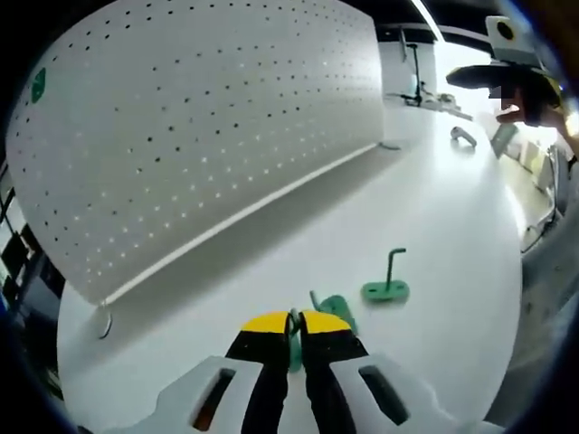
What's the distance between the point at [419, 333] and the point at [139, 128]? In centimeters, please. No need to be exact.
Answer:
That's roughly 32 centimeters.
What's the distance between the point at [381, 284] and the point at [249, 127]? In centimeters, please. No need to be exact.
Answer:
That's roughly 23 centimeters.
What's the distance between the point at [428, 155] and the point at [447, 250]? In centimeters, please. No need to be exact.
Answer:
That's roughly 32 centimeters.
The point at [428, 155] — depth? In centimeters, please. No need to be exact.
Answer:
Close to 37 centimeters.
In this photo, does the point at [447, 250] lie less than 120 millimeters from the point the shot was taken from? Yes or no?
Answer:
No.
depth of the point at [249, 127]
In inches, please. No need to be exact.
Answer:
Looks like 9 inches.
